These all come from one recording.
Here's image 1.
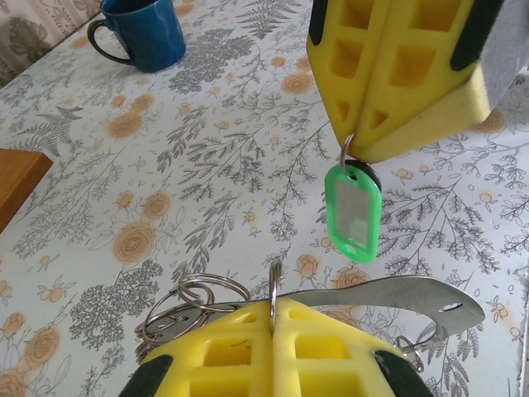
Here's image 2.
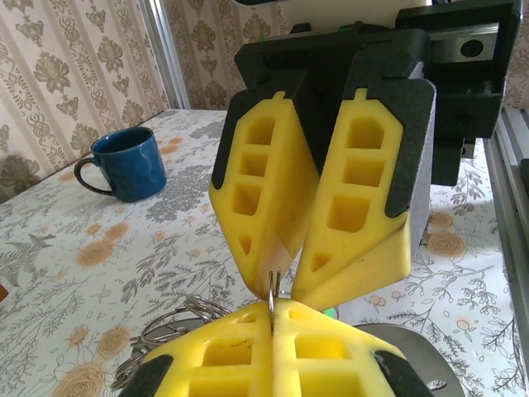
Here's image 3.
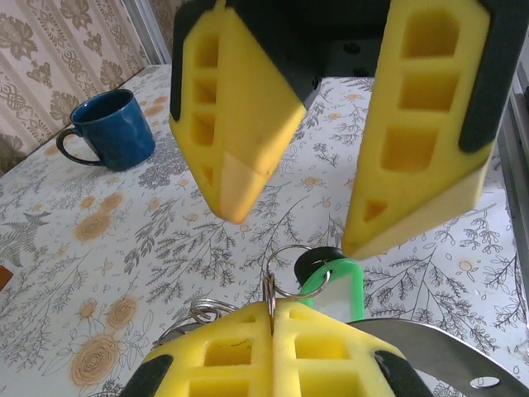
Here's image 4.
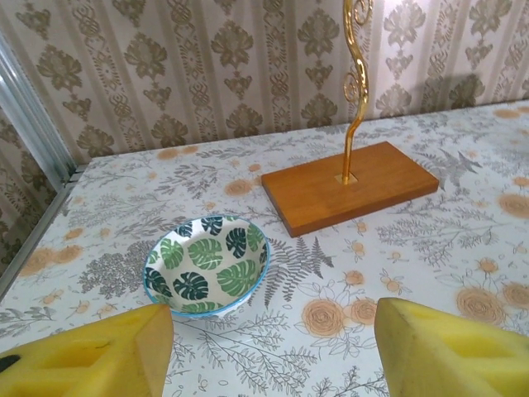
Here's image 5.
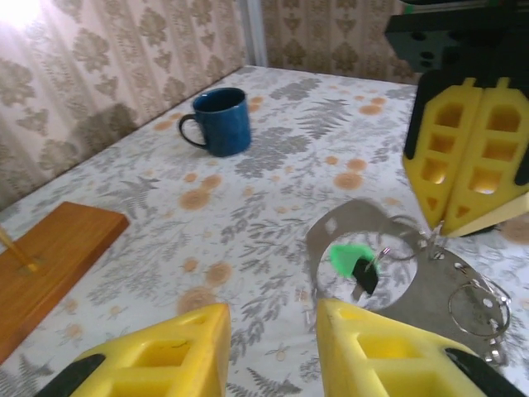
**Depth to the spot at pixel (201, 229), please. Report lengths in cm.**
About 42 centimetres

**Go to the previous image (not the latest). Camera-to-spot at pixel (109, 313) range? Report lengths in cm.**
About 34 centimetres

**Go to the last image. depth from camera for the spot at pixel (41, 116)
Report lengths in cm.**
About 53 centimetres

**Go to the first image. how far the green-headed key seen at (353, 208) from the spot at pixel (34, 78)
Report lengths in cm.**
About 59 centimetres

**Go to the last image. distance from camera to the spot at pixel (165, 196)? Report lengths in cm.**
About 48 centimetres

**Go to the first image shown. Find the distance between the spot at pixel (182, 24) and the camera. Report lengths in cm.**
About 52 centimetres

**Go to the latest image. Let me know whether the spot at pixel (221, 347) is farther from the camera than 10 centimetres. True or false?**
False

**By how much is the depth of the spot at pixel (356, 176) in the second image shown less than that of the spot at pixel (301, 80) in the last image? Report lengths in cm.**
65 centimetres

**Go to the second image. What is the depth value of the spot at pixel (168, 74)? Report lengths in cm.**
About 82 centimetres

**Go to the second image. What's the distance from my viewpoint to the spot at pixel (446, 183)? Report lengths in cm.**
About 14 centimetres

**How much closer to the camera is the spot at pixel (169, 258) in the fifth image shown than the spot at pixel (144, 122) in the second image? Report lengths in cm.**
41 centimetres

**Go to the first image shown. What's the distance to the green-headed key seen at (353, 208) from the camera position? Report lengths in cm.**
About 12 centimetres

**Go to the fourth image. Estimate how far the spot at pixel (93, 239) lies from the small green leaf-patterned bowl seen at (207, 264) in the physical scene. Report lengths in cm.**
About 18 centimetres

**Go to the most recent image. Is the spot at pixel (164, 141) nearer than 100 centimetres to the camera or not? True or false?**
True

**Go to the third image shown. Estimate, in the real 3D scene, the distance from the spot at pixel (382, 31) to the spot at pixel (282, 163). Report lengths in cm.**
About 29 centimetres

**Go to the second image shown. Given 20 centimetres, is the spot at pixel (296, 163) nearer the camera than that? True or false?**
True

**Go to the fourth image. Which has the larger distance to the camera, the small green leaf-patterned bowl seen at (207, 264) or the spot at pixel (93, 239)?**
The spot at pixel (93, 239)

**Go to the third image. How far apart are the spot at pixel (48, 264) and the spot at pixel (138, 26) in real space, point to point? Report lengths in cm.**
About 63 centimetres

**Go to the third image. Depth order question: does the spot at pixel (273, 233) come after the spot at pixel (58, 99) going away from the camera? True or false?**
False

